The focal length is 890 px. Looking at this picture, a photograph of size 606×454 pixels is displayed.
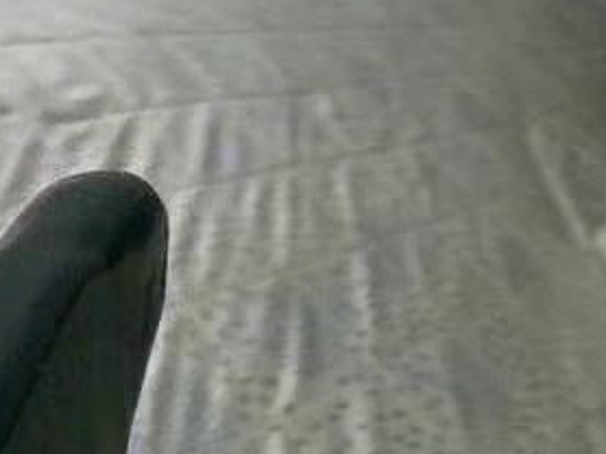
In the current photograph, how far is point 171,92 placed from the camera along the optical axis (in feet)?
2.57

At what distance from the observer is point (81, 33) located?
2.597ft

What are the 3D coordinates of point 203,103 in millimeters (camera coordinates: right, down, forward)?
(-86, -109, 793)

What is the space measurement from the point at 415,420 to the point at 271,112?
1.100ft

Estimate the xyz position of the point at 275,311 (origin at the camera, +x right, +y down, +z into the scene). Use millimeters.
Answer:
(-17, 59, 638)

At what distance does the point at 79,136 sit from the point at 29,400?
0.65 metres

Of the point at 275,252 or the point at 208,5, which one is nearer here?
the point at 275,252

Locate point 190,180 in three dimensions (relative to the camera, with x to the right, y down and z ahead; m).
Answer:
(-0.086, -0.037, 0.708)

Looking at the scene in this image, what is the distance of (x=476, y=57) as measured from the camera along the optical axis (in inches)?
44.72

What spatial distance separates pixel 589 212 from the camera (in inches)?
37.81

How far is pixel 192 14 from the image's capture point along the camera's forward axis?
0.90 m

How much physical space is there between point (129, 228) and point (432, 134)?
0.86 metres

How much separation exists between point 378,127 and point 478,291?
21.7 centimetres

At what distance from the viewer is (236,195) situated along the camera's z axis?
0.72m

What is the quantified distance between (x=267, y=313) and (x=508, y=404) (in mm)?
199

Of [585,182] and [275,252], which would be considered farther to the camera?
[585,182]

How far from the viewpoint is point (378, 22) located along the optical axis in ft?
3.55

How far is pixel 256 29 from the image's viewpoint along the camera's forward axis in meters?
0.93

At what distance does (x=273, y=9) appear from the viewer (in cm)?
98.6

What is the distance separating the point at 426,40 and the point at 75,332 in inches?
42.30
